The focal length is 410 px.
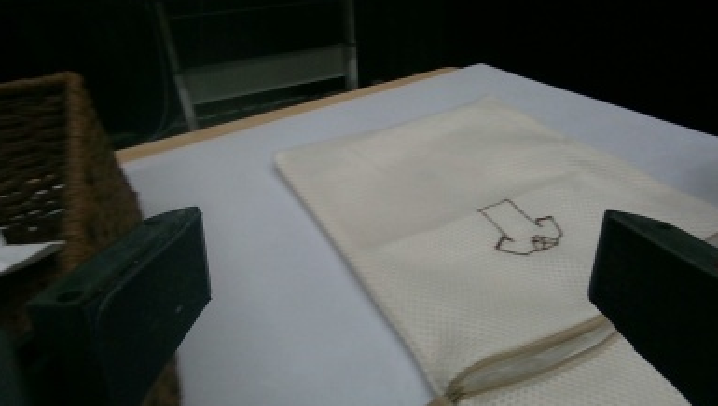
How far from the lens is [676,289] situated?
0.071m

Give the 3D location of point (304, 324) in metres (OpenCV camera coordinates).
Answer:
(-0.036, 0.080, 0.266)

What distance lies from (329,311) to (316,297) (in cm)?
1.7

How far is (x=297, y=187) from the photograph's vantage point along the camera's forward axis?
0.394 m

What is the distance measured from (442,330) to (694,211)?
24.6cm

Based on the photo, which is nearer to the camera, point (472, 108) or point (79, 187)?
point (79, 187)

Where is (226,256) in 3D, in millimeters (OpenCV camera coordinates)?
(-105, 42, 320)

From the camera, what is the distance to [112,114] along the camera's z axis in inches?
66.63

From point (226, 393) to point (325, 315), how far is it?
0.075 meters

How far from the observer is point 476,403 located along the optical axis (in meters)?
0.219

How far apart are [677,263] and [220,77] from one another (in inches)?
69.63

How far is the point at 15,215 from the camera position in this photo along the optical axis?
0.340 m

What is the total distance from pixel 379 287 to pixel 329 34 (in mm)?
1686

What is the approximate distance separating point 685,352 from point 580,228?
11.16 inches

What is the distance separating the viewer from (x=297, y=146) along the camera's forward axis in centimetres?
46.4

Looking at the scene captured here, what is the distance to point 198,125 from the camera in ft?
5.456

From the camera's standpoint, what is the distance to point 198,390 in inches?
9.10

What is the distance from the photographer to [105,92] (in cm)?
165.1

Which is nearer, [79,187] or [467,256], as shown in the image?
[79,187]

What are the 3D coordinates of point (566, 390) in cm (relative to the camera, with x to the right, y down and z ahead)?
(11.5, 10.5, 22.4)

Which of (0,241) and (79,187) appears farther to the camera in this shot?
(0,241)

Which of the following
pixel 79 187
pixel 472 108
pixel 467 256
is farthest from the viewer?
pixel 472 108

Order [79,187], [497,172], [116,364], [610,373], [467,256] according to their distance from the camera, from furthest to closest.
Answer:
[497,172], [467,256], [610,373], [79,187], [116,364]
